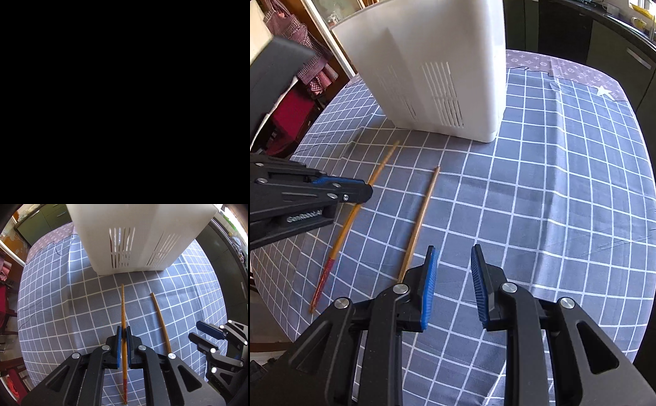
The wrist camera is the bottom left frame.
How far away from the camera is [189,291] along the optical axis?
6.37 inches

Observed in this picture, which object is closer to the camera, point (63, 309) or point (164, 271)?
point (63, 309)

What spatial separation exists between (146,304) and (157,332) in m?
0.049

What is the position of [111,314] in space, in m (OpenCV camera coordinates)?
(-0.019, 0.014, 0.146)

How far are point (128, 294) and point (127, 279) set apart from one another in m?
0.025

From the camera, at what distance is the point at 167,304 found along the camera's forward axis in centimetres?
15.4

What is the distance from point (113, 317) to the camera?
0.478ft

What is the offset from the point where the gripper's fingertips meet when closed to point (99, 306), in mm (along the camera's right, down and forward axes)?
(-37, -33, 17)

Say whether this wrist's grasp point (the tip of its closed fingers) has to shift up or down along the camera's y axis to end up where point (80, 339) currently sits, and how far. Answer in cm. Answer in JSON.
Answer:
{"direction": "down", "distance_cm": 1.9}

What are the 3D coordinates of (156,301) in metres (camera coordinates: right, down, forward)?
(0.055, -0.008, 0.151)

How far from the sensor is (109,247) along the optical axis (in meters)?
0.089

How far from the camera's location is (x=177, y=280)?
164 mm

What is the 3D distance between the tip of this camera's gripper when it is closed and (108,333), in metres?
0.025

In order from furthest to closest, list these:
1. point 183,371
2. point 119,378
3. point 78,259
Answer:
point 78,259
point 119,378
point 183,371

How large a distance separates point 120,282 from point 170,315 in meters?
0.103

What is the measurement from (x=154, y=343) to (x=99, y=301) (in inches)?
4.40

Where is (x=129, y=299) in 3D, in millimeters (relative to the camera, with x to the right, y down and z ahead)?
(10, -10, 152)

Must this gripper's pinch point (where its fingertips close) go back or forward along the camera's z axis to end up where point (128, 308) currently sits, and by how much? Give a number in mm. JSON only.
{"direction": "forward", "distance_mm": 19}

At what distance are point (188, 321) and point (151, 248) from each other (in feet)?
0.475

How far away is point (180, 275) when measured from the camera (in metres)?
0.166

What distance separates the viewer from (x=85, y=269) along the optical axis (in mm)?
158

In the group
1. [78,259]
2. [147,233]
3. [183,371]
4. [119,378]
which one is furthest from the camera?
[78,259]

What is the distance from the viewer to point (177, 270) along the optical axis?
16.8cm

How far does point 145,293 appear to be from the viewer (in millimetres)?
155

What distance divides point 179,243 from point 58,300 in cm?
20.8

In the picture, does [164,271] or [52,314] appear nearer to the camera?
[52,314]

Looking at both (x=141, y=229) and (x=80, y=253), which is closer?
(x=141, y=229)
